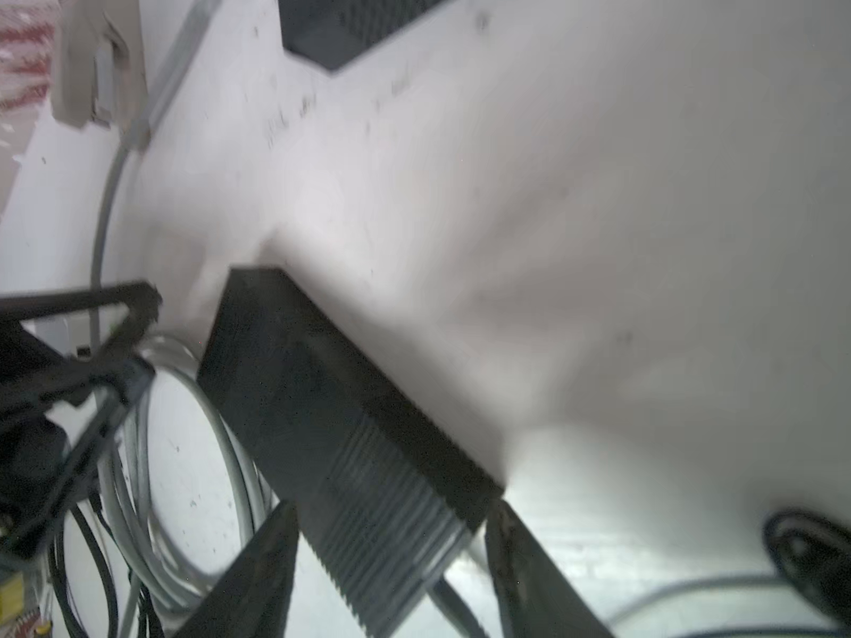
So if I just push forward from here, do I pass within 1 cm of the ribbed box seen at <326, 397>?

no

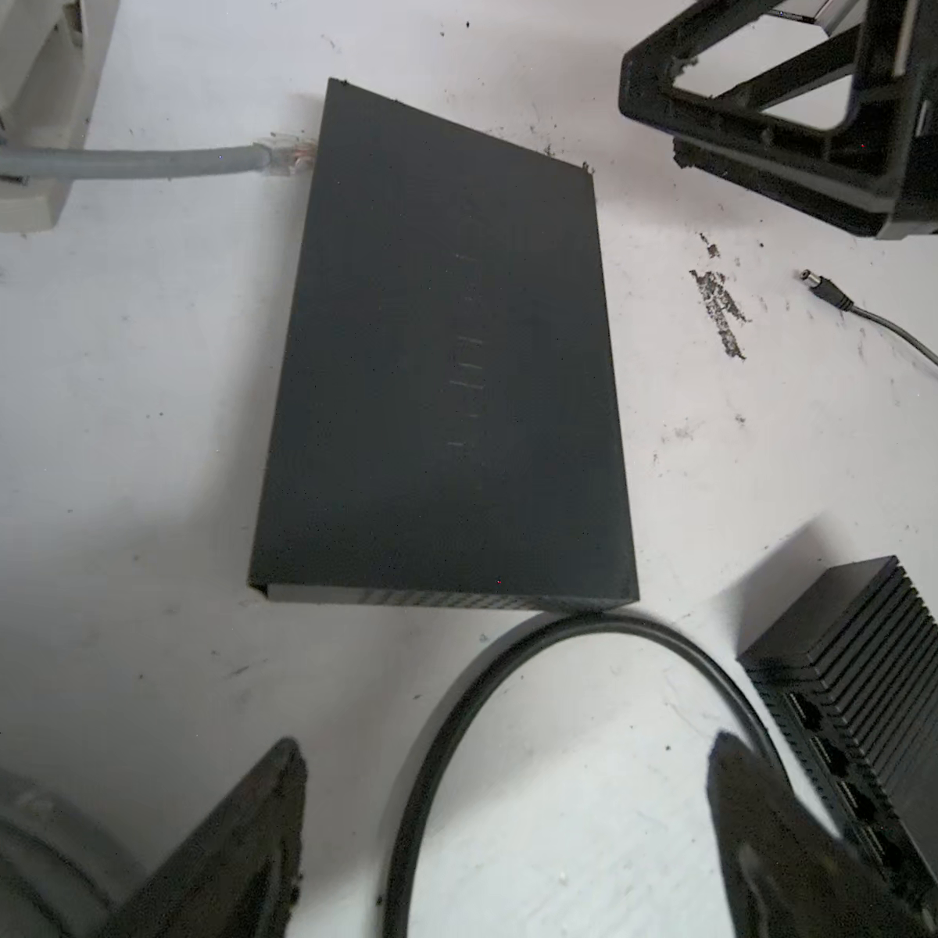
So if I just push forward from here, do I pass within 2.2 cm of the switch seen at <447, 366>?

no

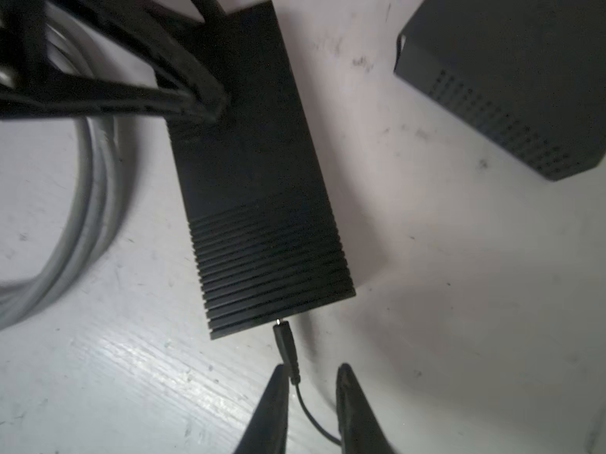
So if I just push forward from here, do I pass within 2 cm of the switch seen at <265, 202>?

no

